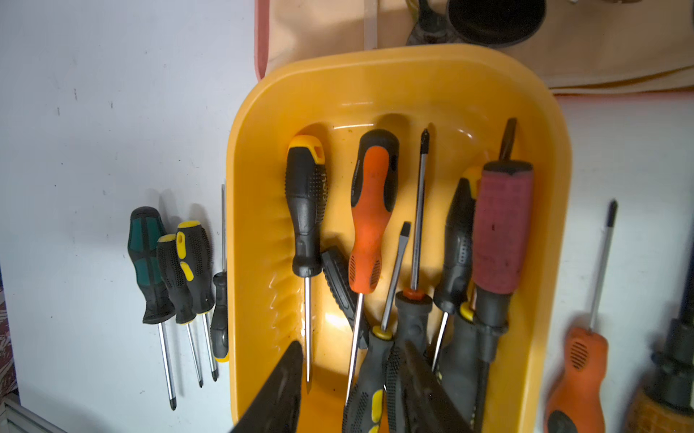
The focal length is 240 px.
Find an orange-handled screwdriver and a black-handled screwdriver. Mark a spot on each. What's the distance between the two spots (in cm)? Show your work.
Orange-handled screwdriver: at (374, 181), depth ≈ 15.0 cm
Black-handled screwdriver: at (145, 220), depth ≈ 22.4 cm
Gap in the image plane ≈ 20.4 cm
Depth gap = 22.4 - 15.0 = 7.4 cm
Straight-line distance = sqrt(gap in the image plane^2 + depth gap^2) = sqrt(20.4^2 + 7.4^2) = 21.7 cm
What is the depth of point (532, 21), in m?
0.131
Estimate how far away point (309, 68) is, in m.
0.118
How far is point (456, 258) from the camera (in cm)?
14.7
